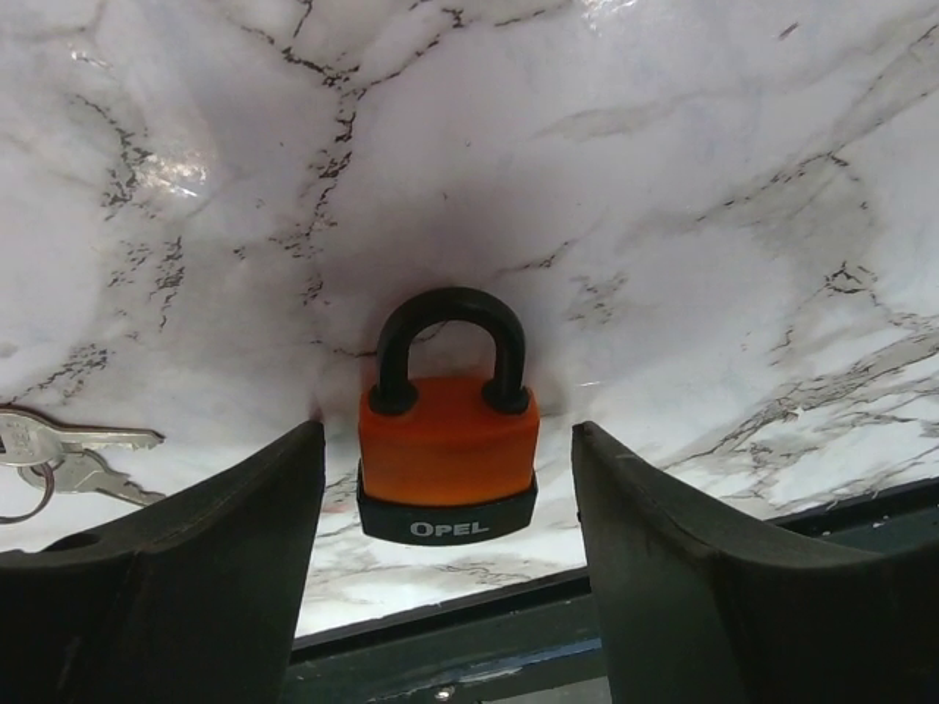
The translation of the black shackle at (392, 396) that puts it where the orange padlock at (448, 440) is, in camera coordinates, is 1.3 cm right, 1.0 cm down and 0.2 cm back.
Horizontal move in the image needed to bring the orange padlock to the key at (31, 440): left.
